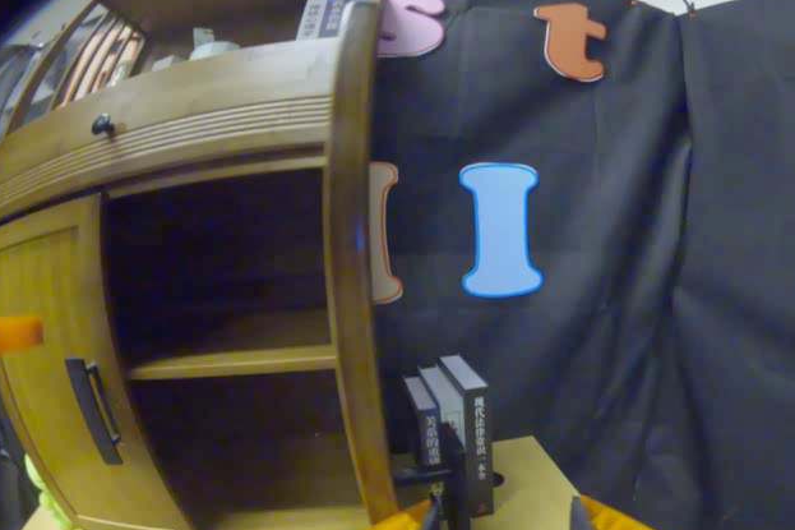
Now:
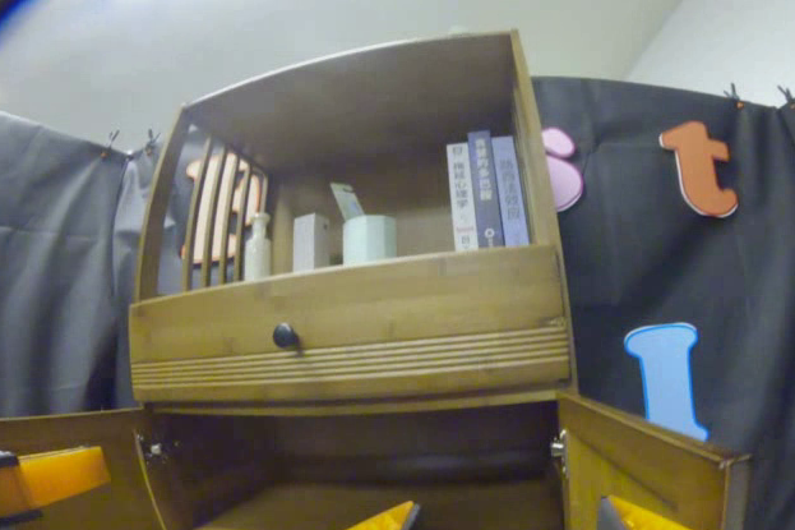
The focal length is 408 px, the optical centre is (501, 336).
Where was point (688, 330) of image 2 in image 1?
[528, 172]
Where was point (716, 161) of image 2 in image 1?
[590, 37]
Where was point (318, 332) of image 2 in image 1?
[130, 119]
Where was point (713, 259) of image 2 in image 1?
[567, 116]
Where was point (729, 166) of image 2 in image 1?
[603, 44]
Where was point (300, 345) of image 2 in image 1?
[112, 132]
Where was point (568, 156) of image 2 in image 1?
[435, 14]
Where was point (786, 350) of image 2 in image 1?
[632, 211]
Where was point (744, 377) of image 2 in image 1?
[583, 229]
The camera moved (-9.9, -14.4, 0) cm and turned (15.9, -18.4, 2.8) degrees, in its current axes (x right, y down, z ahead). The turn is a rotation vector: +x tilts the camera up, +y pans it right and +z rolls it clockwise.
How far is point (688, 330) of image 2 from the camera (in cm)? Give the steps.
Same point in image 1: (528, 172)
Lens distortion: too large to triangulate
Depth by eye ≈ 79.2 cm
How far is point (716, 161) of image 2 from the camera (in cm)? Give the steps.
Same point in image 1: (590, 37)
Lens distortion: too large to triangulate
Depth by eye ≈ 88.1 cm
